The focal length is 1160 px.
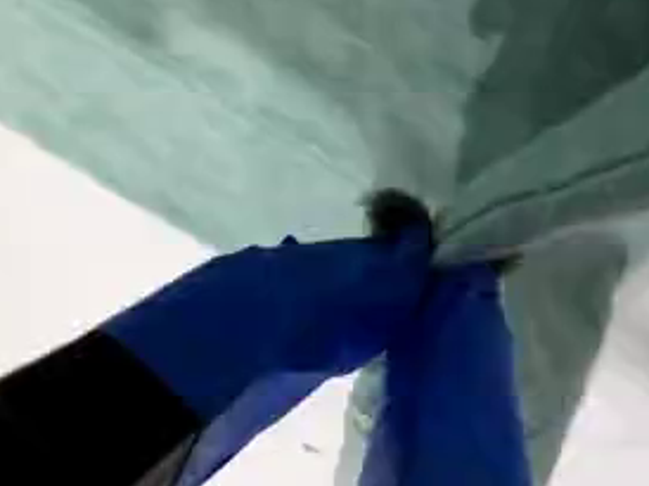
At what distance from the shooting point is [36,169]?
0.687 ft

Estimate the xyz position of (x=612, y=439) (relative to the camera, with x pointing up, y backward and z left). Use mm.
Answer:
(-38, -217, -55)

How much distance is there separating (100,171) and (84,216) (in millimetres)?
15

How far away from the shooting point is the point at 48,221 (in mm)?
218

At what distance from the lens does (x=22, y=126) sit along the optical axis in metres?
0.201

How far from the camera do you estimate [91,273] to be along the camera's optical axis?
0.225 m

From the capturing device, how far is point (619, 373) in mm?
203

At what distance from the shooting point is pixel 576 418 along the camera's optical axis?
21.4cm

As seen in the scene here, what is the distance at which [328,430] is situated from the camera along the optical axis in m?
0.236

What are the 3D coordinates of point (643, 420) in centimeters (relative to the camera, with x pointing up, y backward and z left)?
(-3.3, -21.2, -5.9)

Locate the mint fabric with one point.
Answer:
(647,107)

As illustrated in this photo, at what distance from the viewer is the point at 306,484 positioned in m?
0.252
